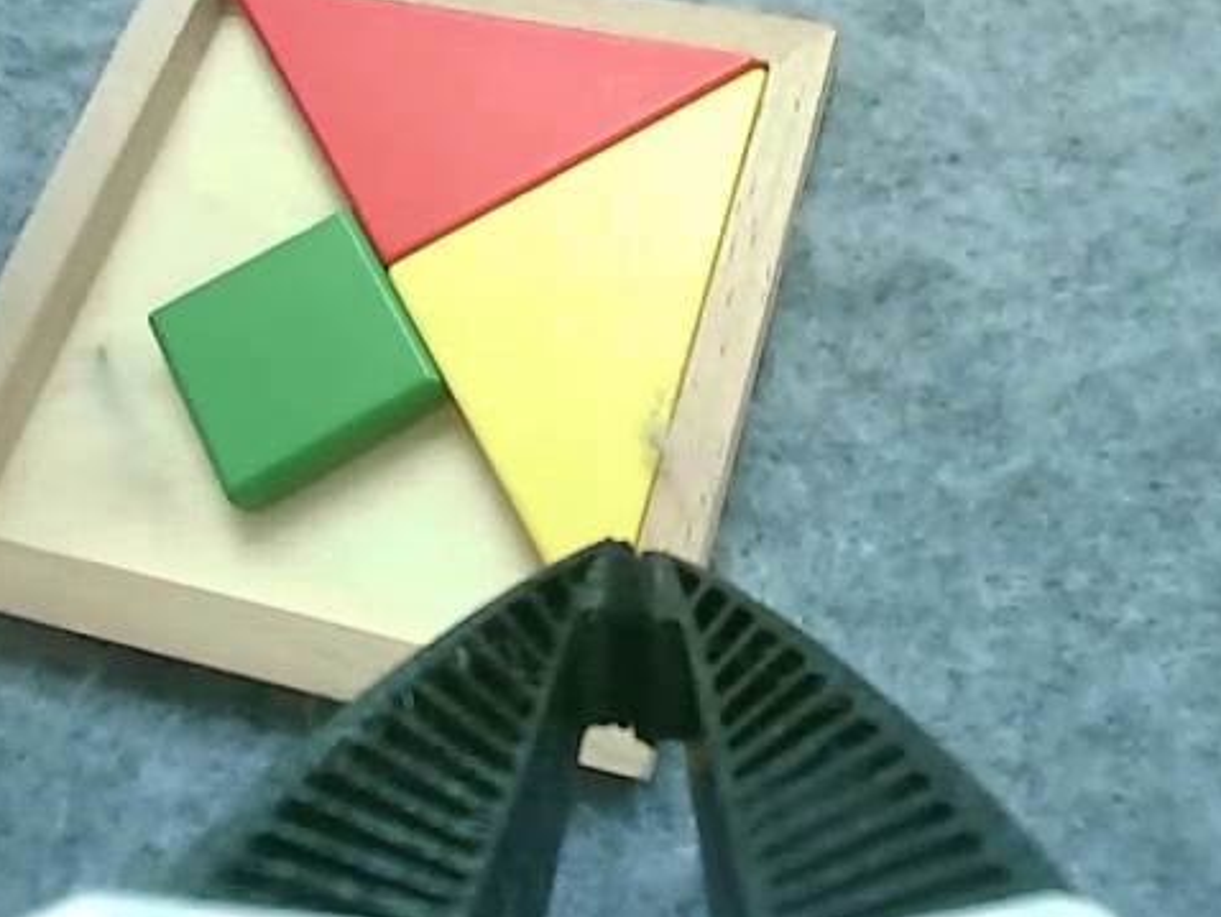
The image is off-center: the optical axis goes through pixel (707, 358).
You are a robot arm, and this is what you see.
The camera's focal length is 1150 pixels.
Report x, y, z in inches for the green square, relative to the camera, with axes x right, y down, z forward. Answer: (-2.4, 0.0, 6.7)
